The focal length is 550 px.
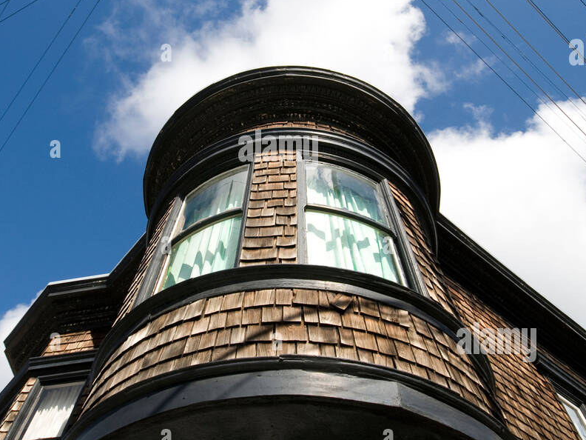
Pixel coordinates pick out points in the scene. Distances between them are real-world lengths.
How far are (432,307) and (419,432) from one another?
147 centimetres

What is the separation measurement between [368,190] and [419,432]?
3490 millimetres

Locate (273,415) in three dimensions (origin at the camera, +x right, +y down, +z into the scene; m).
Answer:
(-0.14, 1.39, 4.06)

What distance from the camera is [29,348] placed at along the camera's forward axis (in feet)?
32.1

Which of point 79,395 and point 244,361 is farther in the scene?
point 79,395

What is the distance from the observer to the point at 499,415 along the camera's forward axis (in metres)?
5.23

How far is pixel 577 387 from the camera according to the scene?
10472 mm

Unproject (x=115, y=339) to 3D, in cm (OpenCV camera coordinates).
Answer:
(-182, 122, 573)

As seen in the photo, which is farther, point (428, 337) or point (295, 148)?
point (295, 148)

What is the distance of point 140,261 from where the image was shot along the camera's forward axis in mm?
8732

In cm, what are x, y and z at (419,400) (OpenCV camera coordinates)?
(93, 132, 420)

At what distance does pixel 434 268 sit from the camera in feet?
22.7

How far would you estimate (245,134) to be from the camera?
7.33 m

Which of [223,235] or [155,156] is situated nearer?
[223,235]

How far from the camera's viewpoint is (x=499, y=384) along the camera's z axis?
7.56 metres

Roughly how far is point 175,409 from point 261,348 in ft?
2.52

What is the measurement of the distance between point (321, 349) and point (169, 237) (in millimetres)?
3093

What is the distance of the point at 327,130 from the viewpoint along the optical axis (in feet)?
25.6

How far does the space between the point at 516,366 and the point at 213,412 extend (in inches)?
258

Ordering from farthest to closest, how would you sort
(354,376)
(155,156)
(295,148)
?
1. (155,156)
2. (295,148)
3. (354,376)

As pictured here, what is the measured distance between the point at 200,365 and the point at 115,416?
2.70 ft

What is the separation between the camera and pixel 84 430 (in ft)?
15.3

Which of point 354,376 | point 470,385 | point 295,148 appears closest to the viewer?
point 354,376
